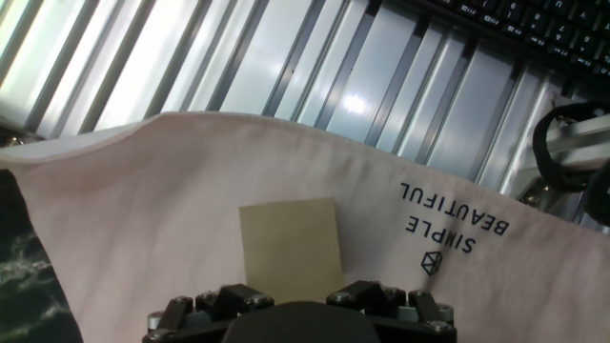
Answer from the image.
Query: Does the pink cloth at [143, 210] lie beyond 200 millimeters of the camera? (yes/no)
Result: yes
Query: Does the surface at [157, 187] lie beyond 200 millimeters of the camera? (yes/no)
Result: yes
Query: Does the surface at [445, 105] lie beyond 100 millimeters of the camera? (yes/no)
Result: yes
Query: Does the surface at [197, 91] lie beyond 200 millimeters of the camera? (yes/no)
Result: yes
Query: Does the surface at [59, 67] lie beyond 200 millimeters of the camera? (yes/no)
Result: yes
